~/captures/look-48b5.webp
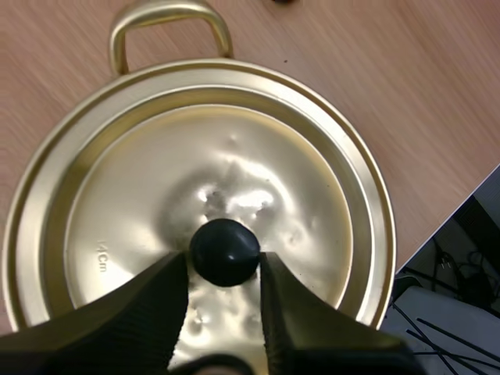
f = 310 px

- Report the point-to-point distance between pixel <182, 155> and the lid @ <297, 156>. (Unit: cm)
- ~5.4 cm.
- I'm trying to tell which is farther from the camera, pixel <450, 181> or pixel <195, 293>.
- Pixel <450, 181>.
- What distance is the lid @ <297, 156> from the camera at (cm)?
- ~14.6 cm.
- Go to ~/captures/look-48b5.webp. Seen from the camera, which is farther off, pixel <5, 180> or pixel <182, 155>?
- Pixel <5, 180>.
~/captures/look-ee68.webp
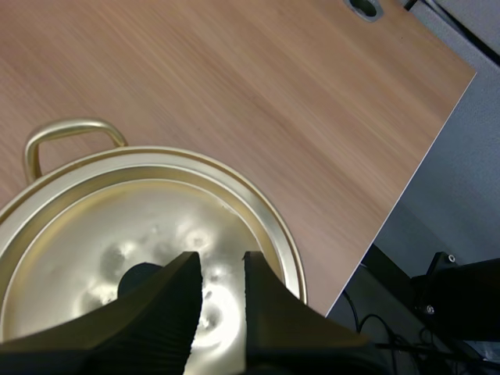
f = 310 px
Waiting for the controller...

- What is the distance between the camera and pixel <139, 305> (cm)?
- ~7.7 cm.
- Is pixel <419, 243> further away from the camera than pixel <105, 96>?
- Yes.
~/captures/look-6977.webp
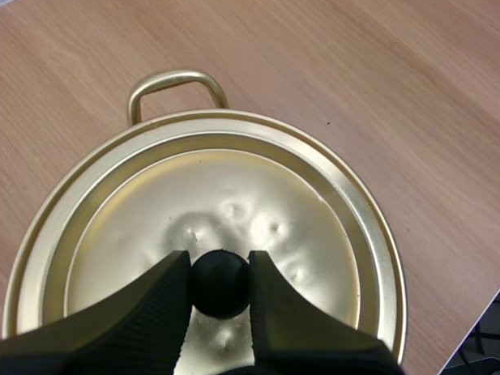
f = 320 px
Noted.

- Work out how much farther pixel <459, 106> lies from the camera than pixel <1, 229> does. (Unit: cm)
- ~6.1 cm.
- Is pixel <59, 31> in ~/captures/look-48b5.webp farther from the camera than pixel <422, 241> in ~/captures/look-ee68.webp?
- No.
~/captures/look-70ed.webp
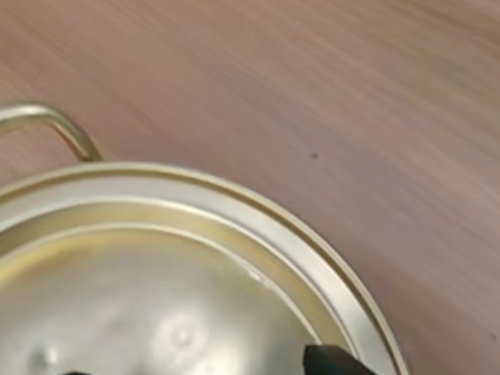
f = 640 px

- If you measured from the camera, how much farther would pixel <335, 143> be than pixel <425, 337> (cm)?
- ~4.5 cm.
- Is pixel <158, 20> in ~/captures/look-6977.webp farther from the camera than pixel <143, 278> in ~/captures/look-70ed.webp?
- Yes.
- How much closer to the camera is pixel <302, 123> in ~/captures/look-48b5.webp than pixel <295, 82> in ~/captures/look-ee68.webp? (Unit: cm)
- 22.7 cm.
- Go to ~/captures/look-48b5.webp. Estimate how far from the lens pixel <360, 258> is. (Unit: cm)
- ~15.2 cm.
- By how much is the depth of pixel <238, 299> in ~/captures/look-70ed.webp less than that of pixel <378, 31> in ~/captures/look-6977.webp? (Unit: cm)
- 10.9 cm.
